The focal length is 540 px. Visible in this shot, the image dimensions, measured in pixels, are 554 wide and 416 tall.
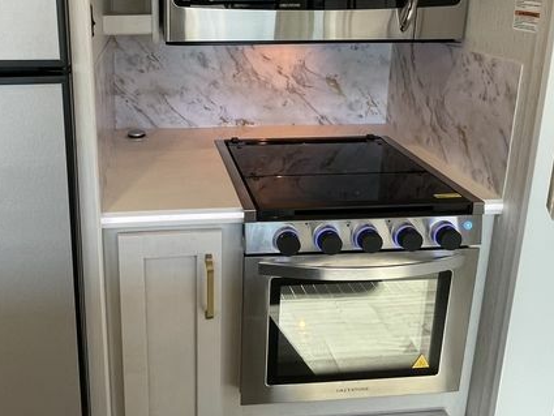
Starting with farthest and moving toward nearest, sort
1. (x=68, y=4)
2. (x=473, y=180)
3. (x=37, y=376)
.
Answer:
(x=473, y=180) > (x=37, y=376) > (x=68, y=4)

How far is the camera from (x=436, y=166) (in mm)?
1686

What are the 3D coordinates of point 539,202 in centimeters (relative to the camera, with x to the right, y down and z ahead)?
(59, -4, 140)

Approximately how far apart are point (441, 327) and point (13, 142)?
3.83 ft

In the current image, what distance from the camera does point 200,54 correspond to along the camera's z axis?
175 centimetres

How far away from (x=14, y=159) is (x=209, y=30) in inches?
23.3

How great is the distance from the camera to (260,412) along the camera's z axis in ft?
5.25

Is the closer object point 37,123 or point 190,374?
point 37,123

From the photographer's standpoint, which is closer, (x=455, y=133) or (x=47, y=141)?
(x=47, y=141)

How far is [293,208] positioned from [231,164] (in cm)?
30

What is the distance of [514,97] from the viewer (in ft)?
4.51

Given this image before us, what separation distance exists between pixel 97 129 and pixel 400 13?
2.81 ft

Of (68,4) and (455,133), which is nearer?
(68,4)

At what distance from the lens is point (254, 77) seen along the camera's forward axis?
72.5 inches

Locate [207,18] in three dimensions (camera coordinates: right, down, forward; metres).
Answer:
(-0.18, -0.49, 1.33)

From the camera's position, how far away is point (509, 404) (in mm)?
1645

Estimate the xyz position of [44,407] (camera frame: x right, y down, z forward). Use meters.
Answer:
(-0.57, 0.47, 1.36)

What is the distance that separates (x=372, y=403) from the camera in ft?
5.50

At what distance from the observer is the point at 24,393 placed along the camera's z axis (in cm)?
133

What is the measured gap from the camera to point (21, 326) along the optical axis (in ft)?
4.08

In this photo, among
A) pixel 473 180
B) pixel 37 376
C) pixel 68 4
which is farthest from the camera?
pixel 473 180

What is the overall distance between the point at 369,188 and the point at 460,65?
441 mm

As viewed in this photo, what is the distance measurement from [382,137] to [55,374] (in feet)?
4.00
